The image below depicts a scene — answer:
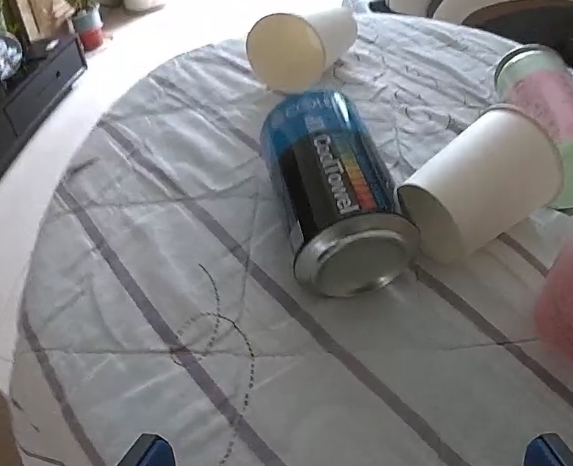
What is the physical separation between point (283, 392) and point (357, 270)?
0.228ft

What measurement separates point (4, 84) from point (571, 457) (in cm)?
198.3

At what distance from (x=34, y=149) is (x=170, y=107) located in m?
1.508

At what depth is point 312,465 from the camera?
182 mm

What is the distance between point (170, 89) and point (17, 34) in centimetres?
193.1

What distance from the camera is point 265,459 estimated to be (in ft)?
0.608

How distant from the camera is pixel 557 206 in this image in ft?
0.910

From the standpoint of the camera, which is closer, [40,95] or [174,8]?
[40,95]

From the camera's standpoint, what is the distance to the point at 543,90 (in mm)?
280

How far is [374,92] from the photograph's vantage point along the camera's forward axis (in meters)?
0.366

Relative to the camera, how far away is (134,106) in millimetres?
376

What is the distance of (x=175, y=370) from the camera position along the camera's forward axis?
0.216 meters

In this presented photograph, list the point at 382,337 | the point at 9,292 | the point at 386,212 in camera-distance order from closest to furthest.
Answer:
1. the point at 386,212
2. the point at 382,337
3. the point at 9,292

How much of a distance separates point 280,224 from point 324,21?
181 mm

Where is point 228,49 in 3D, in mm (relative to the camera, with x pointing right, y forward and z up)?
(-62, 427, 185)

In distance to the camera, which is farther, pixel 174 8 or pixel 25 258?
pixel 174 8

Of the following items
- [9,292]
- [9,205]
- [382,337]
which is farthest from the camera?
[9,205]

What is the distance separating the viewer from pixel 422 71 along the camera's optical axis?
388 mm

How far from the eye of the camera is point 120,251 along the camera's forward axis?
268 millimetres

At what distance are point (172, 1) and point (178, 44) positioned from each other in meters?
0.681

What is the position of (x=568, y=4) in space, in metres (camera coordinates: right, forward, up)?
(1.070, 1.406, 0.992)

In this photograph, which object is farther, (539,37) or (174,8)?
(174,8)

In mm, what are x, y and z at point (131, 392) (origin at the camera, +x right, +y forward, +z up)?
(-80, 209, -77)
